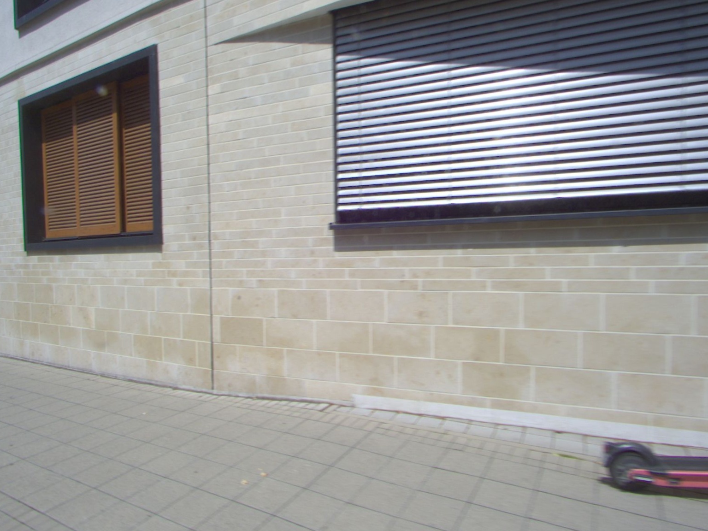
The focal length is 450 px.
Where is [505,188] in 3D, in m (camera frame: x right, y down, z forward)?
(1.15, -0.57, 3.55)

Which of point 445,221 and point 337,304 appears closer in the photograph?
point 445,221

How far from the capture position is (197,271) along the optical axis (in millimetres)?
4595

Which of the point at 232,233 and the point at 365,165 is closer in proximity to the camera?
the point at 365,165

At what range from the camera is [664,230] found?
3.23m

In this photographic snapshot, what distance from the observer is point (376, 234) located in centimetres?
391

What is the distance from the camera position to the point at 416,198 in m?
3.78

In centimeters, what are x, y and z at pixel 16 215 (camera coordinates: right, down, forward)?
(-499, -71, 642)

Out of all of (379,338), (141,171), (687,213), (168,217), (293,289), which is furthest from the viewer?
(141,171)

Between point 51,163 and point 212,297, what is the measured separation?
3.86m

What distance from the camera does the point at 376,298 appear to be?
3899 mm

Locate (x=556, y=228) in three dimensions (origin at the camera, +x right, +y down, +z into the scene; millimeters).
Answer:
(1488, -260, 3446)

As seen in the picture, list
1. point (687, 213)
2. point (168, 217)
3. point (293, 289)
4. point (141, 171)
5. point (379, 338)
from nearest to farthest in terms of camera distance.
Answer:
point (687, 213) < point (379, 338) < point (293, 289) < point (168, 217) < point (141, 171)

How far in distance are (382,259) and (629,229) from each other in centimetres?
180

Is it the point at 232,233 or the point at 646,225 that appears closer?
the point at 646,225

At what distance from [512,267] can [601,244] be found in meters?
0.61

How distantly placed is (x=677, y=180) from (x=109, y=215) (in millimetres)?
5765

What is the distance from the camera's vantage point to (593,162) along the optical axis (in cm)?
336

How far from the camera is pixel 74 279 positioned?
5685mm

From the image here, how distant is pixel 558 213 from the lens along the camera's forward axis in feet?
10.9

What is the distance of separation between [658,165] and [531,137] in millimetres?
844

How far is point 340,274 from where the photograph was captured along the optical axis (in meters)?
3.99

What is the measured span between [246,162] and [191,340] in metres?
1.86
